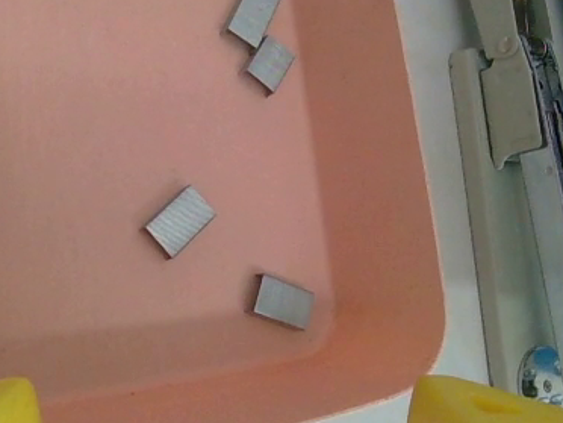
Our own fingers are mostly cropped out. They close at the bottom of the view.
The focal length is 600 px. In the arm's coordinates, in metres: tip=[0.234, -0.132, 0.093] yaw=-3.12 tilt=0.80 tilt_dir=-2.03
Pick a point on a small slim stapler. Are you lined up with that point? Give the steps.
Small slim stapler: pixel (516, 111)
Going straight down, the gripper lands at: (102, 377)
Offset right in the picture ~ 0.142 m
Offset up in the picture ~ 0.089 m
Picture right, in the arm's axes = (cos(yaw), sin(yaw)) = (cos(-3.12), sin(-3.12)) = (-1.000, -0.022)
Picture up, in the arm's axes = (-sin(yaw), cos(yaw)) = (0.022, -1.000)
Move = offset right * picture right + offset up * picture up = 0.142 * (-1.000, -0.022) + 0.089 * (0.022, -1.000) = (-0.140, -0.092) m
New position = tip + move = (0.234, -0.132) + (-0.140, -0.092) = (0.094, -0.224) m
Distance to move = sqrt((-0.140)**2 + (-0.092)**2) = 0.168 m
Lined up (within 0.02 m)? 0.168 >= 0.02, so no
